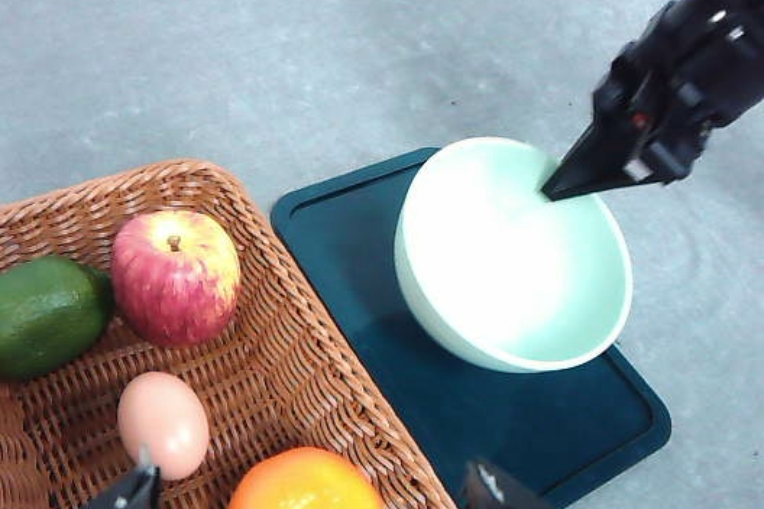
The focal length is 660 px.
### the bowl at x=511, y=261 how wide
[cm] No need to be exact. Leave out the unit.
14

### Could a parallel gripper set to 9 centimetres close around the red apple at x=174, y=278? (yes/no)
Yes

### Estimate the camera's range to the avocado at x=31, y=315. [cm] No need to be exact. Leave out the unit.
34

### What is the distance between the camera and the red apple at x=174, y=278? [cm] No need to be exact. Leave out the unit.
34

